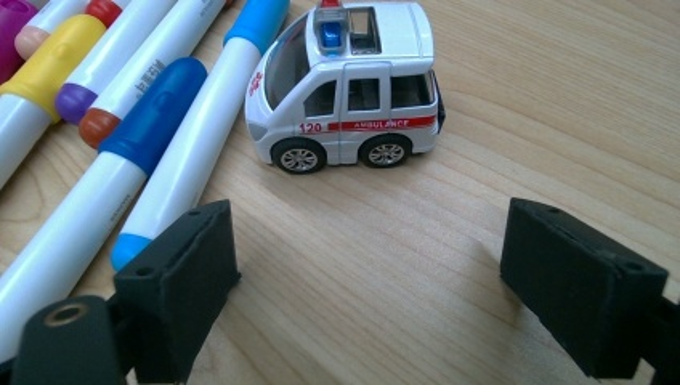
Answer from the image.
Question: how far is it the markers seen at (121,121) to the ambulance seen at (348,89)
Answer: The straight-line distance between the markers seen at (121,121) and the ambulance seen at (348,89) is 7.8 cm.

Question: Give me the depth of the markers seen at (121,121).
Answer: From the viewpoint of this photo, the markers seen at (121,121) is 11.5 cm away.

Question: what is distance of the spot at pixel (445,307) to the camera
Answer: Looking through the camera, the spot at pixel (445,307) is about 9.8 cm away.

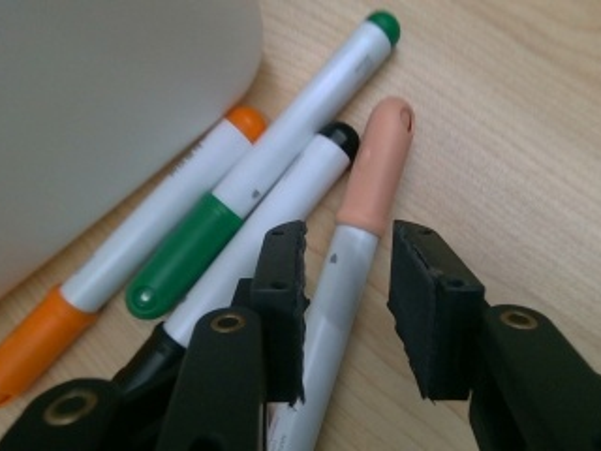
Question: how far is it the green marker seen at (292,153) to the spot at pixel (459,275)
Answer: The straight-line distance between the green marker seen at (292,153) and the spot at pixel (459,275) is 7.8 cm.

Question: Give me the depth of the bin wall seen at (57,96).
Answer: From the viewpoint of this photo, the bin wall seen at (57,96) is 9.0 cm away.

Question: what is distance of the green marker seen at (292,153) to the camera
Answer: Looking through the camera, the green marker seen at (292,153) is about 13.6 cm away.

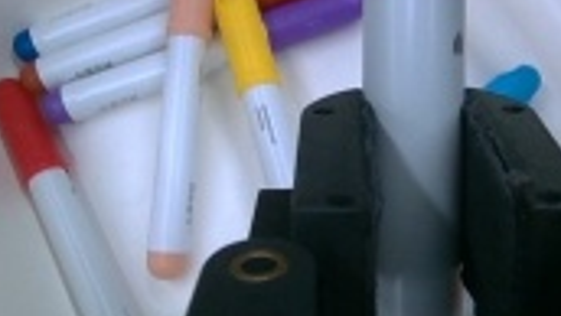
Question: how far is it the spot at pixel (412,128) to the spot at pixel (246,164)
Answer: The straight-line distance between the spot at pixel (412,128) and the spot at pixel (246,164) is 18.6 cm.

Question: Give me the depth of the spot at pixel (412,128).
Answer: From the viewpoint of this photo, the spot at pixel (412,128) is 9.6 cm away.

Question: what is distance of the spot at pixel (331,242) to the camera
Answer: Looking through the camera, the spot at pixel (331,242) is about 7.6 cm away.

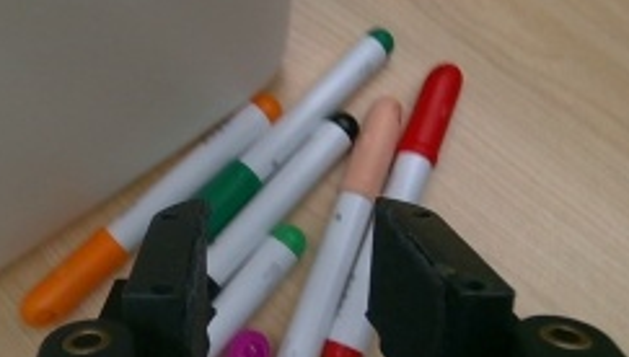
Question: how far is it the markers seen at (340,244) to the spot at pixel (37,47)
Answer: The straight-line distance between the markers seen at (340,244) and the spot at pixel (37,47) is 13.1 cm.

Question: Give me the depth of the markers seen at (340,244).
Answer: From the viewpoint of this photo, the markers seen at (340,244) is 21.8 cm away.

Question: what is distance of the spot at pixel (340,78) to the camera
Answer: Looking through the camera, the spot at pixel (340,78) is about 24.2 cm away.

